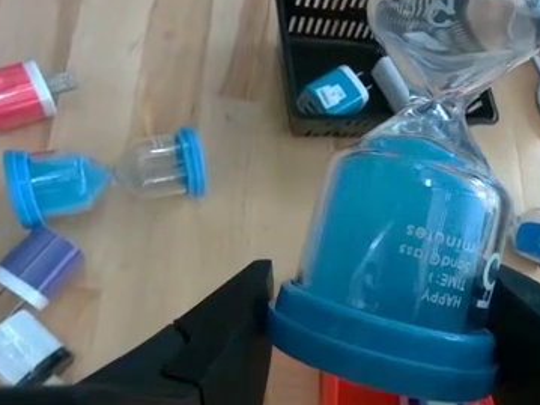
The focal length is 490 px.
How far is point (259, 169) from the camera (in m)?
0.34
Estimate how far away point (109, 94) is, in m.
0.32
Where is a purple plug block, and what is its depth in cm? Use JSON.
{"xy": [38, 267], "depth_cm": 24.7}
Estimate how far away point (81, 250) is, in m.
0.28
